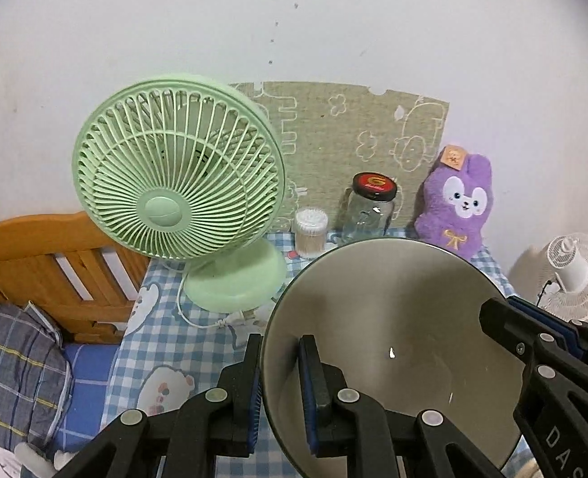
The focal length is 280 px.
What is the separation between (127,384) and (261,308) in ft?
0.74

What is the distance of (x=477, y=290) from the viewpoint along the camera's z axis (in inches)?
4.70

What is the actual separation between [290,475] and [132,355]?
0.27 m

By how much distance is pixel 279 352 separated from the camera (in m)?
0.10

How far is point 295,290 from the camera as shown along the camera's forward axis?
115 mm

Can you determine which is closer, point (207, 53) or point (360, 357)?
point (360, 357)

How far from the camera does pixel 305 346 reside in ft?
0.34

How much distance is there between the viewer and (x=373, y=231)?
0.42m

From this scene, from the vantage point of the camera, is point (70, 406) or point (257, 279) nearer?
point (257, 279)

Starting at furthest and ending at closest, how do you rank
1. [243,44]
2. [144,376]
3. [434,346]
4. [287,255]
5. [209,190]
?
1. [287,255]
2. [243,44]
3. [144,376]
4. [209,190]
5. [434,346]

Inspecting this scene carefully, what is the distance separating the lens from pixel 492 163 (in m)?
0.46

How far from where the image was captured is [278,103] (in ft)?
1.26

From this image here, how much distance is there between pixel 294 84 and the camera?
1.206 feet

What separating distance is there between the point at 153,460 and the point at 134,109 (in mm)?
223

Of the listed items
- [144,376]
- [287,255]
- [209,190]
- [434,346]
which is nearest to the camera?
[434,346]

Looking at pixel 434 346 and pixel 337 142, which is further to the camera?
pixel 337 142

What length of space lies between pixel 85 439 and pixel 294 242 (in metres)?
0.70

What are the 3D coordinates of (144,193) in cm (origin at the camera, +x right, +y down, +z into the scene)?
(-12.4, -4.1, 20.6)

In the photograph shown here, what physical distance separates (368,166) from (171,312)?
40.4cm

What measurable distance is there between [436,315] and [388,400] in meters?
0.06

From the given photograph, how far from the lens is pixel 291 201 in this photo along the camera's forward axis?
19.58 inches

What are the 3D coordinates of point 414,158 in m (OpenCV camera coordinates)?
(0.218, -0.150, 0.455)

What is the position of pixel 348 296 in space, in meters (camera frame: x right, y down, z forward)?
(0.027, 0.029, 0.135)
